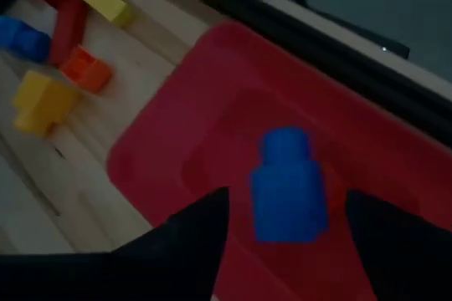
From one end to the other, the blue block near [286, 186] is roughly 5.7 cm.
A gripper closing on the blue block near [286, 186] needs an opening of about 3.6 cm.
